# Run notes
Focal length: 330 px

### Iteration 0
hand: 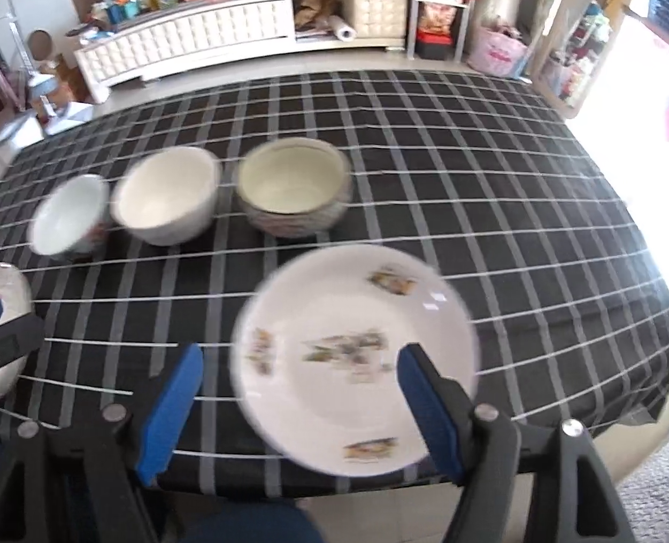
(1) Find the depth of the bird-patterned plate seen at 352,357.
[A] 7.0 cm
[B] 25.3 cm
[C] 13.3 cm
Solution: B
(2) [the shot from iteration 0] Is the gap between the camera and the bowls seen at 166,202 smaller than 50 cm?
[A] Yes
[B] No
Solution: A
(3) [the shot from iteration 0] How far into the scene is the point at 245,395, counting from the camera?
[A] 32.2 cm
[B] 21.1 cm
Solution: B

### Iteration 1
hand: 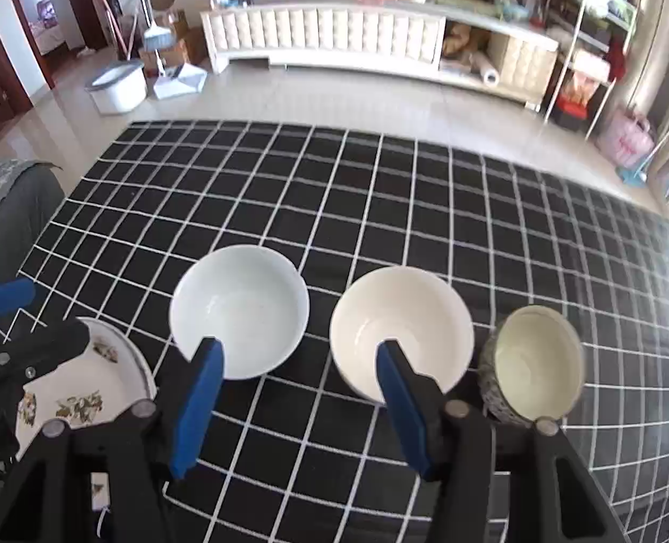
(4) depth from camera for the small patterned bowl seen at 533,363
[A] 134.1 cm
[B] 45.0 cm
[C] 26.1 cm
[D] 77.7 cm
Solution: C
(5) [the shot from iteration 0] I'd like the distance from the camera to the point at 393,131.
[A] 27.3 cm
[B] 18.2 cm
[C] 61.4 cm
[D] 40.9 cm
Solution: D
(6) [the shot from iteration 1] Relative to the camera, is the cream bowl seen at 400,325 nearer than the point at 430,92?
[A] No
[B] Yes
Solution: B
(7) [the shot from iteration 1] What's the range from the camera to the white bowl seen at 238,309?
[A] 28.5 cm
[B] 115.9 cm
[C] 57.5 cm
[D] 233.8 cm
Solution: A
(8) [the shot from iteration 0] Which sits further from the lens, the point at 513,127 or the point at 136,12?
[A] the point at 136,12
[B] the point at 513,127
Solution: A
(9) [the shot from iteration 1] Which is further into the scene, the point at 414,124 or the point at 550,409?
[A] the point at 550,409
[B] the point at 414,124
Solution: B
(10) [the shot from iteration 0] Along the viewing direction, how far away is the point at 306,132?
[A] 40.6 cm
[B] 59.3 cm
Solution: A
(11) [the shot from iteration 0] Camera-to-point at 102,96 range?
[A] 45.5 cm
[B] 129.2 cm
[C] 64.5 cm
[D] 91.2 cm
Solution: B
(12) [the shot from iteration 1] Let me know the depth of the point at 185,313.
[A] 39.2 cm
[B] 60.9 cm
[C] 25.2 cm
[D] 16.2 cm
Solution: C
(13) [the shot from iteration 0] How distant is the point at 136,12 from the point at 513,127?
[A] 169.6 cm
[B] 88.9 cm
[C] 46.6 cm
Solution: A
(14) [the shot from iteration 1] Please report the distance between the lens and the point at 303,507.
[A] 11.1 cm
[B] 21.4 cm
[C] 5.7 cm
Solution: B
